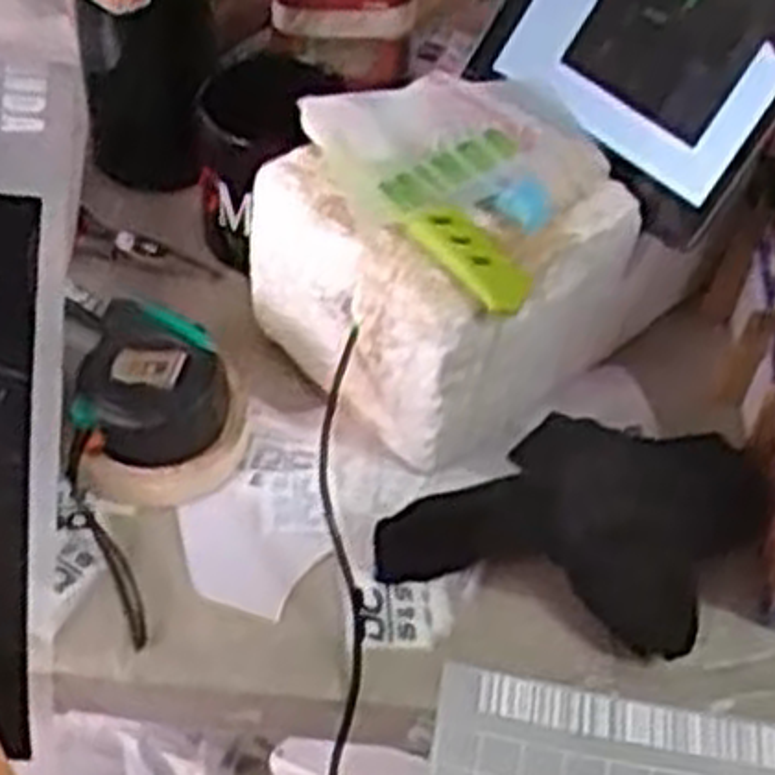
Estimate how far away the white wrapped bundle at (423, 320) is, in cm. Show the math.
Edges: (433, 74), (433, 471)
Real size: about 20.0 cm
Apparent size = 471 - 74 = 397 px
Focal length: about 1430 px
Depth = focal length * real size / apparent size = 1430 * 20.0 / 397 = 72.0 cm
